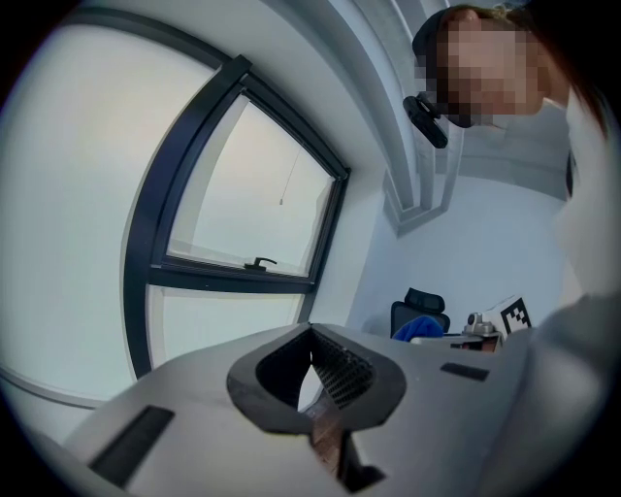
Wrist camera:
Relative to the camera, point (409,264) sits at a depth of 147.6 cm.
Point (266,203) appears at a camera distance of 67.2 cm.
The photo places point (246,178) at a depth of 57.3 cm.
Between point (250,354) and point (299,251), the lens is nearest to point (250,354).
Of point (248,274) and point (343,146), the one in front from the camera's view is point (248,274).
